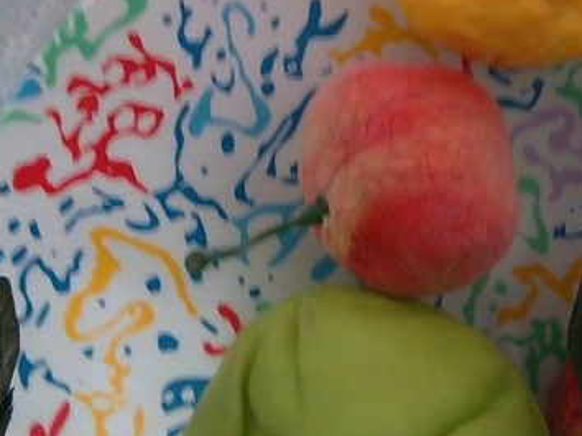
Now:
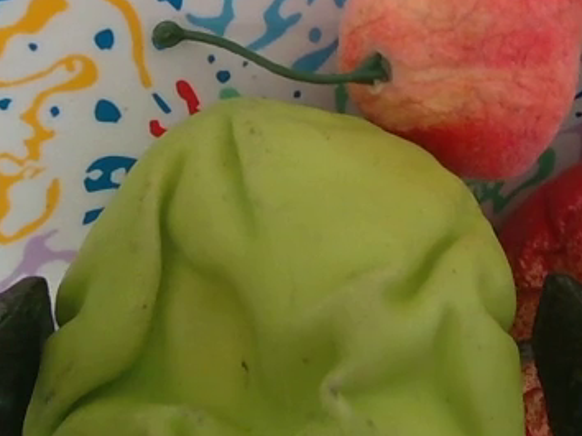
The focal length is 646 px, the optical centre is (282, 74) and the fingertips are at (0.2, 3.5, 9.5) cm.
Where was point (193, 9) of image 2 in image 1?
[216, 243]
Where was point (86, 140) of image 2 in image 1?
[156, 370]
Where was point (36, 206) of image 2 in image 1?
[128, 432]
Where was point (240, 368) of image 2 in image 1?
out of view
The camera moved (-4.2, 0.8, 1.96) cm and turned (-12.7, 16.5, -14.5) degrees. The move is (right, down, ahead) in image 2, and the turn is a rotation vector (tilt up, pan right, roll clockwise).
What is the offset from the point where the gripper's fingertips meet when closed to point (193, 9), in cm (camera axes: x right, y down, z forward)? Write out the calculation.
Match in image 1: (216, 243)
Lens distortion: small
Without the rotation = (216, 243) rotated by (12.7, -16.5, 14.5) degrees = (-2, 57)
Disparity in x = -2 - 193 = -195 px
Pixels from centre = -2 - 282 = -284 px
Depth = (focal length * move right - pixels from centre * move ahead) / disparity = (646 * (-4.2) - (-284) * 1.96) / (-195) = (-2713.2 - (-556.64)) / (-195) = -2156.56 / (-195) = 11.1 cm
Right of the camera = (x - centre x) * depth / focal length = (193 - 282) * 11.1 / 646 = -1.5 cm
Down from the camera = (y - centre y) * depth / focal length = (9 - 74) * 11.1 / 646 = -1.1 cm
Offset = (right, down, depth) - fingertips = (-1.5, -1.1, 11.1) - (0.2, 3.5, 9.5) = (-1.7, -4.6, 1.6) cm
Between the fingers? no
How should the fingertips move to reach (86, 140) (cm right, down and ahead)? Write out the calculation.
Match in image 1: (156, 370)
Lens distortion: small
Without the rotation = (156, 370) rotated by (12.7, -16.5, 14.5) degrees = (-95, 169)
Disparity in x = -95 - 86 = -181 px
Pixels from centre = -95 - 282 = -377 px
Depth = (focal length * move right - pixels from centre * move ahead) / disparity = (646 * (-4.2) - (-377) * 1.96) / (-181) = (-2713.2 - (-738.92)) / (-181) = -1974.28 / (-181) = 10.9 cm
Right of the camera = (x - centre x) * depth / focal length = (86 - 282) * 10.9 / 646 = -3.3 cm
Down from the camera = (y - centre y) * depth / focal length = (140 - 74) * 10.9 / 646 = 1.1 cm
Offset = (right, down, depth) - fingertips = (-3.3, 1.1, 10.9) - (0.2, 3.5, 9.5) = (-3.5, -2.4, 1.4) cm
Between the fingers? no
